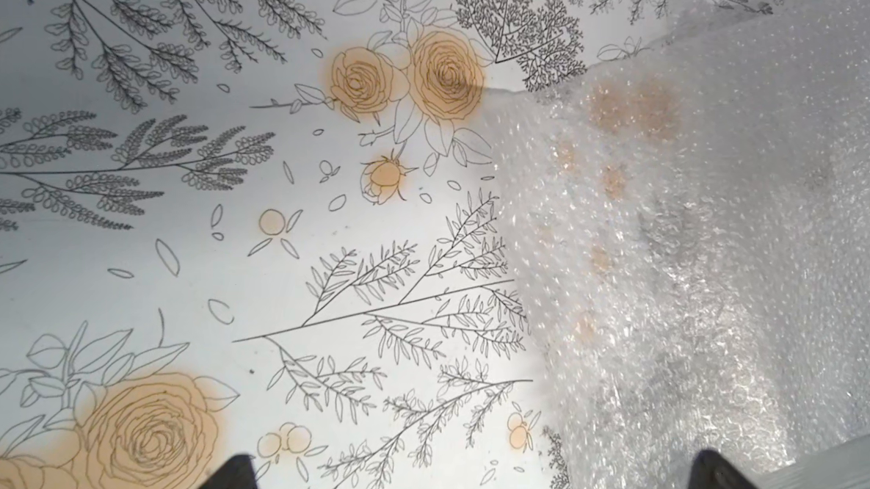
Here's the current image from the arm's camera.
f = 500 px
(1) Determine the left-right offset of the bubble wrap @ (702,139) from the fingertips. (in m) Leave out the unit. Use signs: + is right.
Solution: +0.15
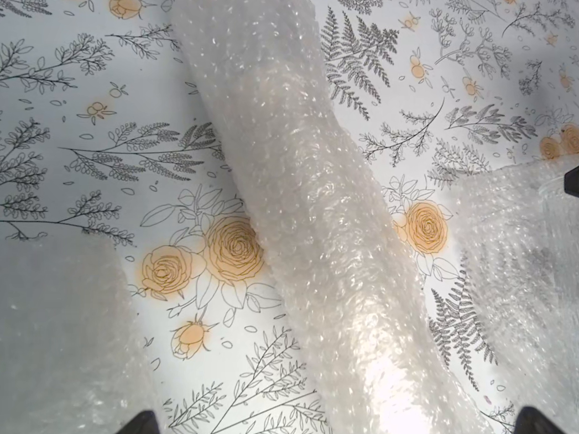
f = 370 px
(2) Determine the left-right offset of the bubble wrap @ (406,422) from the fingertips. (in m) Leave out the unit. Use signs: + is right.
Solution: +0.04
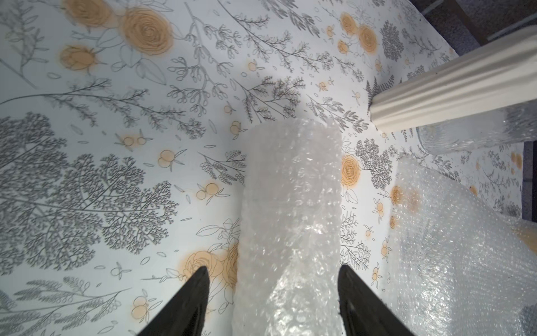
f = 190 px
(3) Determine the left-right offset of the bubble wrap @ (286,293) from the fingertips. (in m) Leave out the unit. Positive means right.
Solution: +0.01
